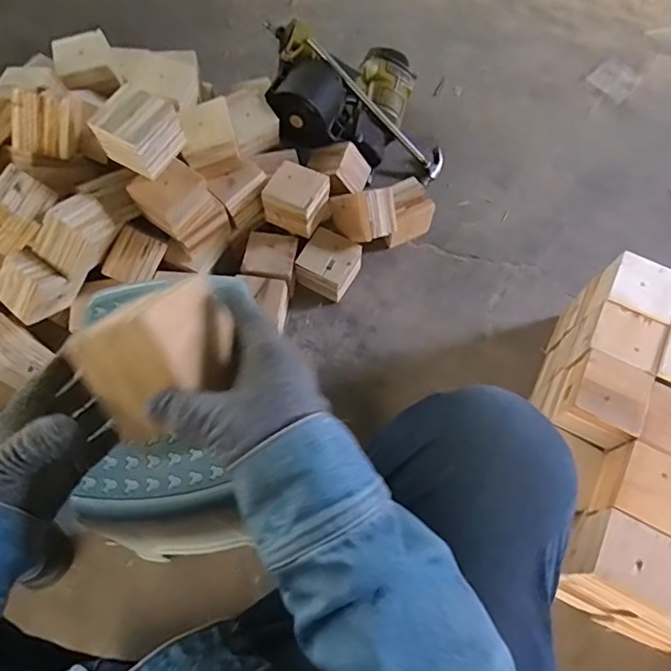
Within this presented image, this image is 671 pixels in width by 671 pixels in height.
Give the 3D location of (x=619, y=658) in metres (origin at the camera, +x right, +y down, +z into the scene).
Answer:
(0.409, 0.466, 0.764)

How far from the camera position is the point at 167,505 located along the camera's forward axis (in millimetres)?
578

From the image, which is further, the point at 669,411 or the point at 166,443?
the point at 669,411

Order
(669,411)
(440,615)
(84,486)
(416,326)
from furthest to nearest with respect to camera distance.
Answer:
(416,326) → (669,411) → (84,486) → (440,615)

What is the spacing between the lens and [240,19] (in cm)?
151.2

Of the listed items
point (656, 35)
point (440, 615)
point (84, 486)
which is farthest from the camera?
point (656, 35)

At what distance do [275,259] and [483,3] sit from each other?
104.3 cm

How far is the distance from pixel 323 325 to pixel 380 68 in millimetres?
585

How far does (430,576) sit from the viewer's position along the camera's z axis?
33.4 centimetres

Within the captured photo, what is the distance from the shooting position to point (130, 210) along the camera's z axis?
3.017 feet

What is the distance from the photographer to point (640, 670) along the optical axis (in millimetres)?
759

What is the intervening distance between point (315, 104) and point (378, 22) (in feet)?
1.856

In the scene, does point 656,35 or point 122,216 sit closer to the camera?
point 122,216

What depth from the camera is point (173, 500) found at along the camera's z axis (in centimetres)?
57.9

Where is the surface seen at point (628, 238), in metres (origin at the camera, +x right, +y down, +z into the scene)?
(0.591, -0.196, 1.072)

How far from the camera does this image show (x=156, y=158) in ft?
2.815

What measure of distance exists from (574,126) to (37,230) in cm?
115.0

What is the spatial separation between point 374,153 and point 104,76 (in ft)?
1.795

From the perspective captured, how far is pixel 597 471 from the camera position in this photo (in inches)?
28.89

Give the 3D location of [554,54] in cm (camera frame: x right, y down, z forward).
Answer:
(56.3, -72.2, 136.3)

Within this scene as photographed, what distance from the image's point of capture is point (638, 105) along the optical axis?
4.128 feet

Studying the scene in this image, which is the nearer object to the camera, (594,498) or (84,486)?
(84,486)

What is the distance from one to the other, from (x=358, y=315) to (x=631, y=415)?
19.22 inches
